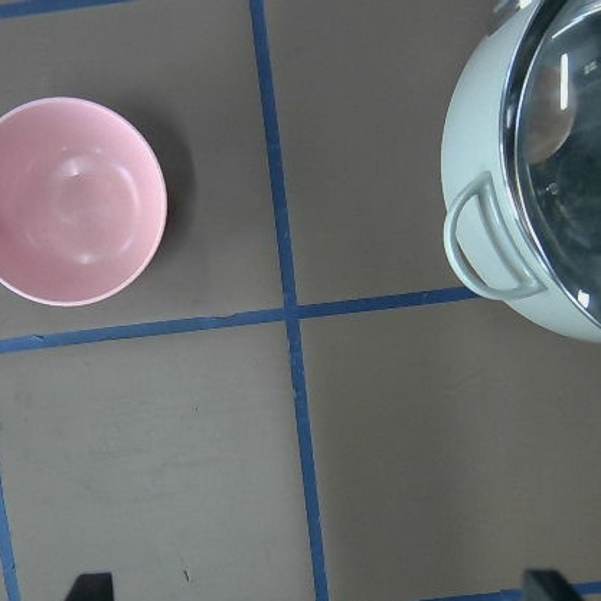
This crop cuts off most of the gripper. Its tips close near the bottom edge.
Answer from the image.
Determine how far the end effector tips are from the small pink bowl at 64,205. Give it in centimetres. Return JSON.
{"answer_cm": 39.1}

